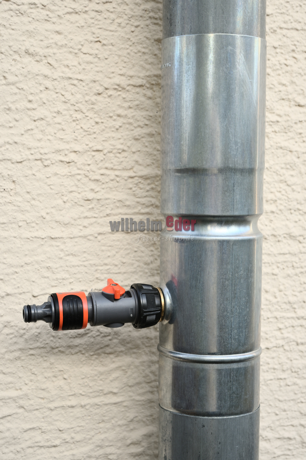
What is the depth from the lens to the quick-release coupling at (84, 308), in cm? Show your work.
Edge pixels: (22, 307), (165, 303)
Actual span across the view ≈ 13.5 cm
Apparent span = √((165 − 22)² + (307 − 303)²) = 143 px
Focal length ≈ 800 px
Distance from the camera = focal length × actual span / apparent span = 800 × 13.5 / 143 = 75.5 cm
